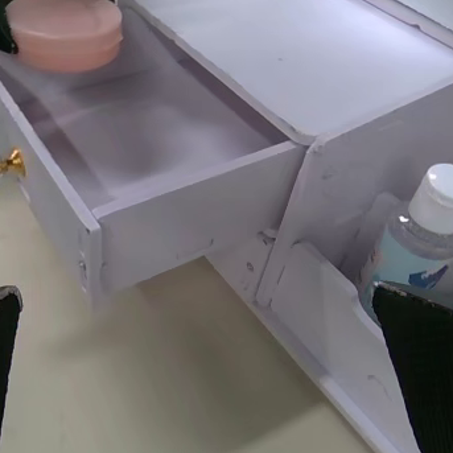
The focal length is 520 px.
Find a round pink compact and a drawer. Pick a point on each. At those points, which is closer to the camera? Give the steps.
Round pink compact: pixel (66, 31), depth ≈ 22.6 cm
Drawer: pixel (155, 169), depth ≈ 25.2 cm
Depths: 22.6 < 25.2
Closer: round pink compact
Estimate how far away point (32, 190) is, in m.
0.23
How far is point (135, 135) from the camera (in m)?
0.27
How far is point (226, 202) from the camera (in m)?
0.20
